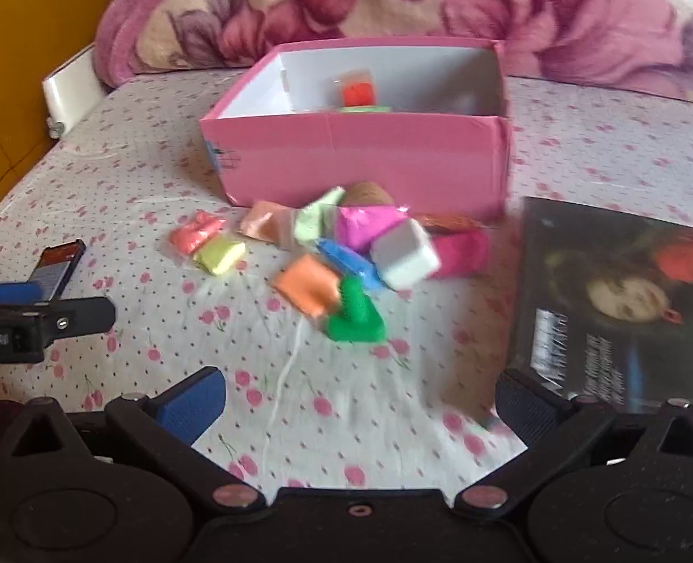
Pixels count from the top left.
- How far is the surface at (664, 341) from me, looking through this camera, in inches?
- approximately 8.6 inches
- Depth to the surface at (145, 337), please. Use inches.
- approximately 13.0 inches
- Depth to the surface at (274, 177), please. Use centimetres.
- approximately 39.5 centimetres
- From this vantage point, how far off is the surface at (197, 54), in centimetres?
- approximately 72.1 centimetres
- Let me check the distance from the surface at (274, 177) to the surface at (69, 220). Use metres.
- approximately 0.335 metres
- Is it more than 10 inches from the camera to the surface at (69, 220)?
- yes
